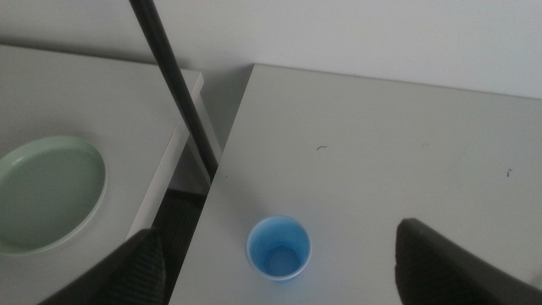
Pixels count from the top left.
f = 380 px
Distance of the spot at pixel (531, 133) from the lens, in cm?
56.2 cm

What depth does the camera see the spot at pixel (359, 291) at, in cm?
46.4 cm

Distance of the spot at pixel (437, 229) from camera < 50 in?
yes

